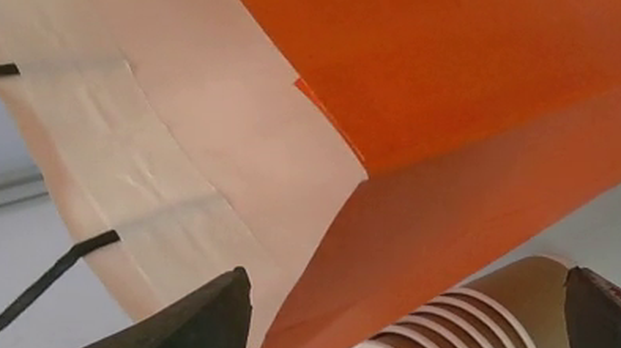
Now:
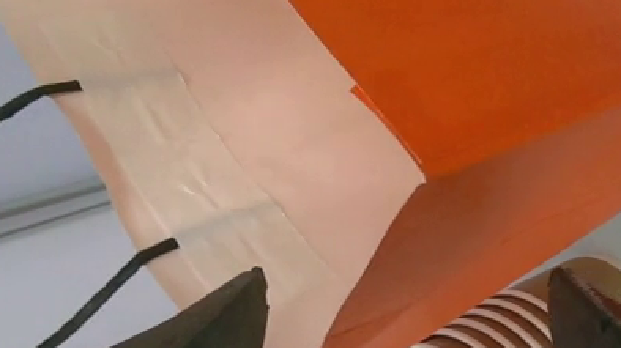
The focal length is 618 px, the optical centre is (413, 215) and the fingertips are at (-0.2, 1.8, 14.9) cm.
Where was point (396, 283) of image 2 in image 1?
[341, 280]
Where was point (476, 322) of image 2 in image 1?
[426, 319]
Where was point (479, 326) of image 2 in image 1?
[429, 324]
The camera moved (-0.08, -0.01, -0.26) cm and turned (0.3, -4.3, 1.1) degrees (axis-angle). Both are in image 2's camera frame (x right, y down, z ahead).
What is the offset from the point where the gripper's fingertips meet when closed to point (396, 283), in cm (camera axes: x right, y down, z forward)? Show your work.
Match in image 1: (341, 280)
Lens distortion: small
Without the rotation = (341, 280) rotated by (-0.3, 4.3, -1.1) degrees = (389, 284)
Disparity in x = 389 - 396 = -7 px, too small to triangulate
Estimated depth ~ 14.8 cm
Right of the camera = (x - centre x) * depth / focal length = (396 - 413) * 14.8 / 618 = -0.4 cm
Down from the camera = (y - centre y) * depth / focal length = (283 - 215) * 14.8 / 618 = 1.6 cm
Offset = (right, down, depth) - fingertips = (-0.4, 1.6, 14.8) - (-0.2, 1.8, 14.9) = (-0.2, -0.2, -0.1) cm
Between the fingers? yes
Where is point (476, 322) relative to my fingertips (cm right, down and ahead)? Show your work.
Match in image 1: (426, 319)
Lens distortion: small
Without the rotation = (426, 319) rotated by (-0.3, 4.3, -1.1) degrees = (475, 322)
Disparity in x = 475 - 476 = -1 px, too small to triangulate
Estimated depth ~ 31.5 cm
Right of the camera = (x - centre x) * depth / focal length = (476 - 413) * 31.5 / 618 = 3.2 cm
Down from the camera = (y - centre y) * depth / focal length = (322 - 215) * 31.5 / 618 = 5.5 cm
Offset = (right, down, depth) - fingertips = (3.2, 5.5, 31.5) - (-0.2, 1.8, 14.9) = (3.4, 3.7, 16.6) cm
Between the fingers? no
